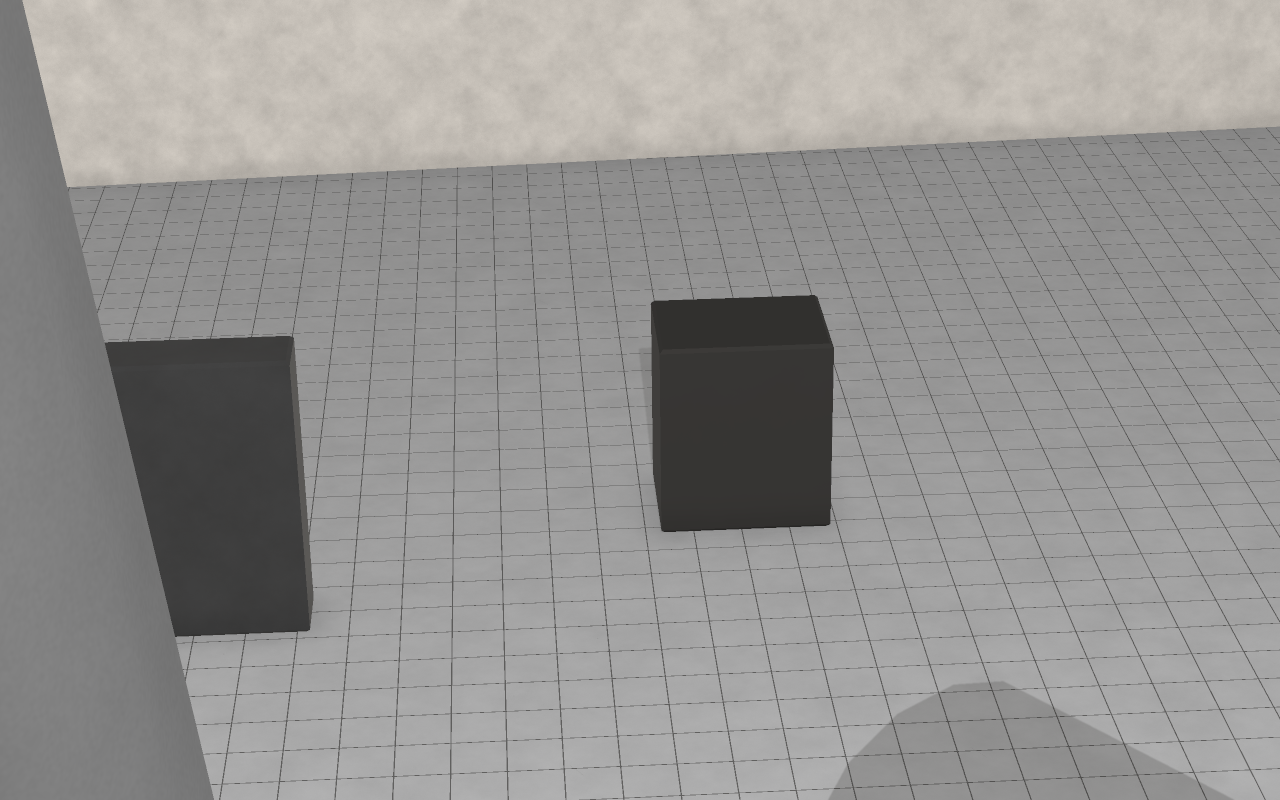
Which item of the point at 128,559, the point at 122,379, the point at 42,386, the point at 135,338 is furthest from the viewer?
the point at 135,338

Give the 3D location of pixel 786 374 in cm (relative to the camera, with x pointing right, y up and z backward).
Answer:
(16.2, 2.8, -282.5)

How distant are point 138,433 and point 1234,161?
80.85 inches

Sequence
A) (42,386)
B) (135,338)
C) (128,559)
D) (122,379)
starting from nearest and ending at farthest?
(42,386)
(128,559)
(122,379)
(135,338)

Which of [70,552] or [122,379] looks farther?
[122,379]

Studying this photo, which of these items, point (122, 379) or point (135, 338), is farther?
point (135, 338)

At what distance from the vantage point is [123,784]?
10.55 inches

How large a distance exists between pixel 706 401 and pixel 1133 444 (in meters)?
0.586

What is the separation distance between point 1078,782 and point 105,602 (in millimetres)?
2246

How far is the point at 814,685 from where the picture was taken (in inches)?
102.22

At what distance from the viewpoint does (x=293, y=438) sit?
2610 mm

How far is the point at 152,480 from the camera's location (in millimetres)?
2620

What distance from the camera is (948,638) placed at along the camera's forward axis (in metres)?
2.678

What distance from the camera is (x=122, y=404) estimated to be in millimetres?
2582

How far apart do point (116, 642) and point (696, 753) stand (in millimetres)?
2246

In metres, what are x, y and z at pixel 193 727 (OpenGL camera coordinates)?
(-0.051, -0.037, -0.290)

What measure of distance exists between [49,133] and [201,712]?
7.766ft

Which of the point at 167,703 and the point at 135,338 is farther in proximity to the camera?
the point at 135,338

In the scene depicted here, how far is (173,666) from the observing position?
0.283 meters

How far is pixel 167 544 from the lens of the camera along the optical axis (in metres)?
2.652

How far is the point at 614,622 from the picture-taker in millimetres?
2718

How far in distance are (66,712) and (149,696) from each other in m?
0.015

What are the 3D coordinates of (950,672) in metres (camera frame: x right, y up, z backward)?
(0.317, -0.279, -2.616)
